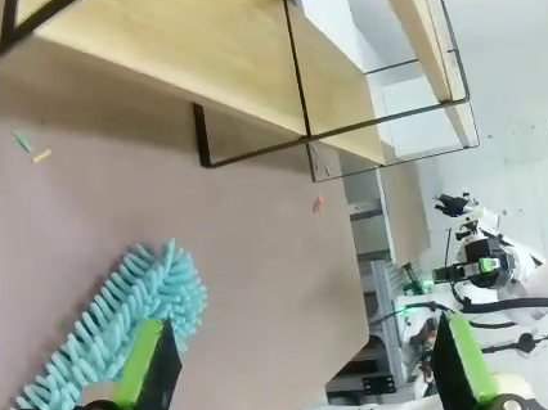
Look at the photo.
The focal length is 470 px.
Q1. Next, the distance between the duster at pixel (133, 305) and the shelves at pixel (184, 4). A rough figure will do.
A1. around 11 inches

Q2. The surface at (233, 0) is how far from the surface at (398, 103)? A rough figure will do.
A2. around 82 inches

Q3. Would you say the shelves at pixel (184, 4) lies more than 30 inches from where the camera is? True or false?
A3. false

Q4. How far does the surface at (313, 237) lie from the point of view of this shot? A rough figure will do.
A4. around 37 inches

